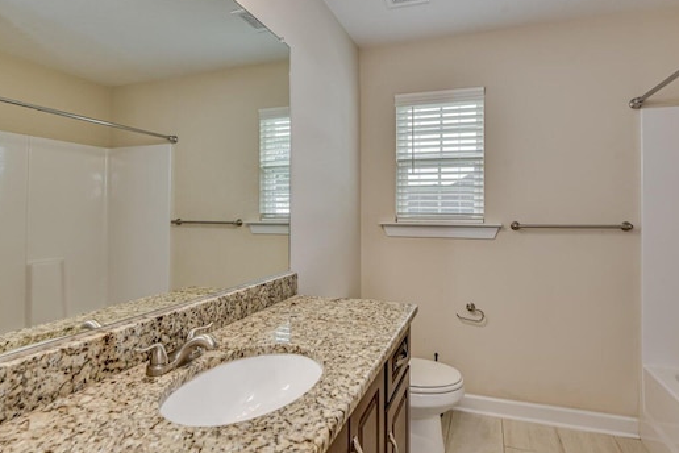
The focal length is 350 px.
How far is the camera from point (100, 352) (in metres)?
0.85

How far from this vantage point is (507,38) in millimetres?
2057

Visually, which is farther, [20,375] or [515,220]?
[515,220]

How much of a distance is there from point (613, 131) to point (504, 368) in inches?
60.6

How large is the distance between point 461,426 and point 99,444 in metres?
2.01

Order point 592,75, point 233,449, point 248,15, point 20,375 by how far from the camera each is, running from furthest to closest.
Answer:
point 592,75 > point 248,15 > point 20,375 > point 233,449

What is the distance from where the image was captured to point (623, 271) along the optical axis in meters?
1.87

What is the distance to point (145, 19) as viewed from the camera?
3.40 feet

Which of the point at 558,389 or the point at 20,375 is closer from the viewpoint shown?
the point at 20,375

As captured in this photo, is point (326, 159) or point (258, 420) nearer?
point (258, 420)

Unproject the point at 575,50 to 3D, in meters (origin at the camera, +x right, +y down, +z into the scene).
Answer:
(1.39, -1.03, 1.93)

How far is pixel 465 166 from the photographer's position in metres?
2.17

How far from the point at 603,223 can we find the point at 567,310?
546 mm

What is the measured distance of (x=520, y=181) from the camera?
2049 mm

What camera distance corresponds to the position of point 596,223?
190 centimetres

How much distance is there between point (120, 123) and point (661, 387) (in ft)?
8.14

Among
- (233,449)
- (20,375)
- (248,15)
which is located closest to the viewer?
(233,449)

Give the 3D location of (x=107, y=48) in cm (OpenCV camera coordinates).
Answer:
(-57, -45, 93)

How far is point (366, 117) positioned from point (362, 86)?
0.22 m

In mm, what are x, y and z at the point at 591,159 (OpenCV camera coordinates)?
(1461, -384, 1905)

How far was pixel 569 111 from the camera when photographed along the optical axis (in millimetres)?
1943

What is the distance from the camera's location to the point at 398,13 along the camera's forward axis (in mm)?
1971

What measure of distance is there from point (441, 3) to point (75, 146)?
72.1 inches
